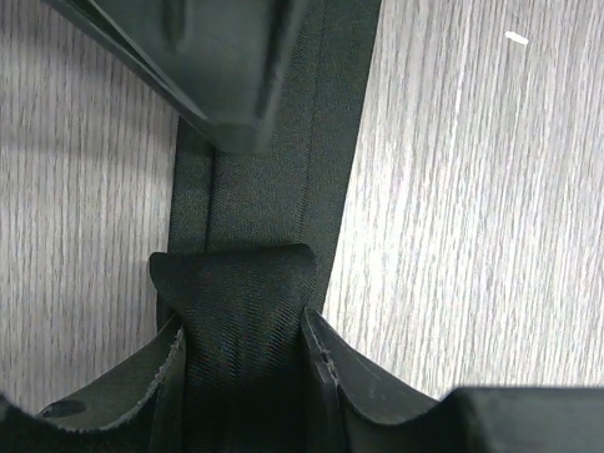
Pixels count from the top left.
- How far does the black fabric at column 240, row 302 lie from the point of view of this shot?
- About 13.8cm
- How far to the left or right of where the gripper is pointing is the black fabric at column 240, row 302?
- 0.3cm to the left
